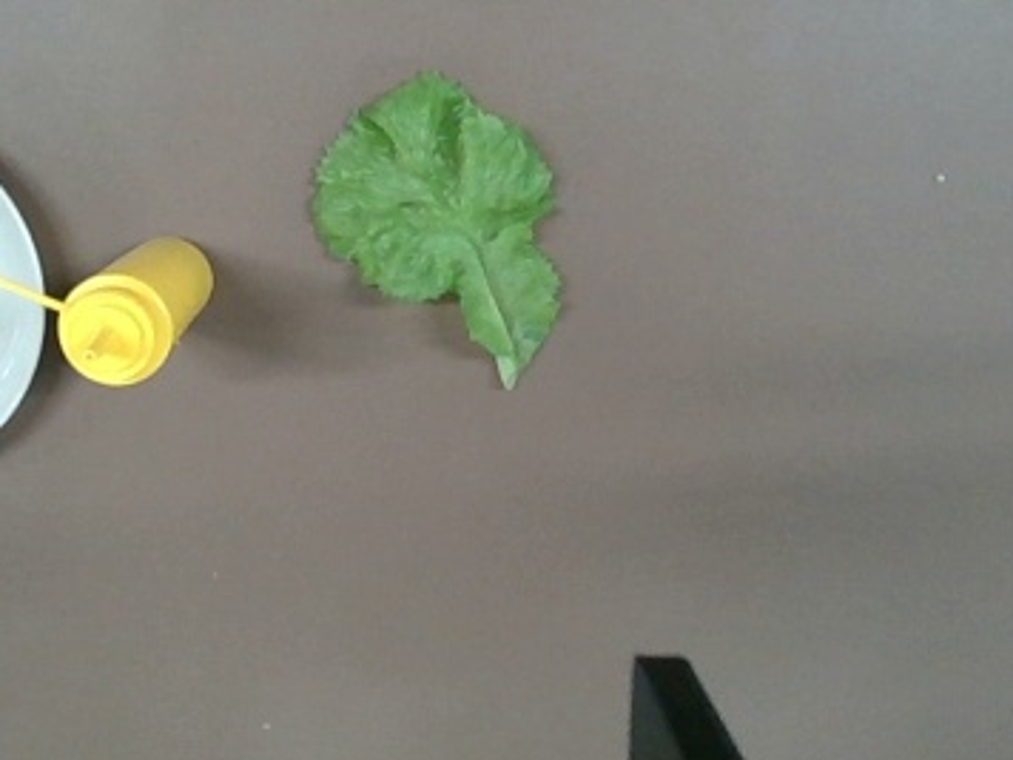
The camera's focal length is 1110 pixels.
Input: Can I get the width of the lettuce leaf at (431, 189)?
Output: Roughly 5.6 in.
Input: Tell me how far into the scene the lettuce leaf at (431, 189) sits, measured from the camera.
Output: Roughly 22.6 in.
